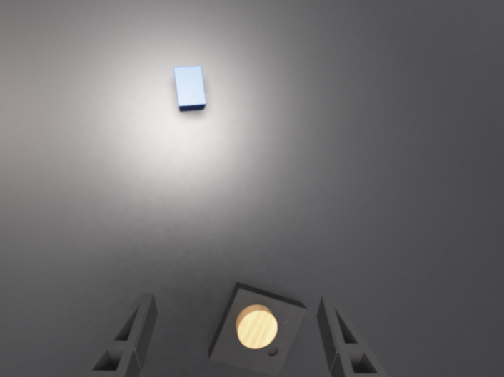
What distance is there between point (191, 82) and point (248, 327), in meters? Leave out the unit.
0.222
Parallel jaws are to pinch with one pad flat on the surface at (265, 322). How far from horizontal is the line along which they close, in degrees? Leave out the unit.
90
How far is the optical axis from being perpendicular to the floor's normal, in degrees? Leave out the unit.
76
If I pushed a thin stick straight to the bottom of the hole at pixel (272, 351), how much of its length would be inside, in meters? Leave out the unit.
0.003
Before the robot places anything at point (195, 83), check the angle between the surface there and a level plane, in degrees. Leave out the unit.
0
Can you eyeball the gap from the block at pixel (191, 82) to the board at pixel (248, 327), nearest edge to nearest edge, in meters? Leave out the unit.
0.169
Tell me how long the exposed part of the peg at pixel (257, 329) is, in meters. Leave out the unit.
0.011
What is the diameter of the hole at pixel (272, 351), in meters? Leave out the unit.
0.011
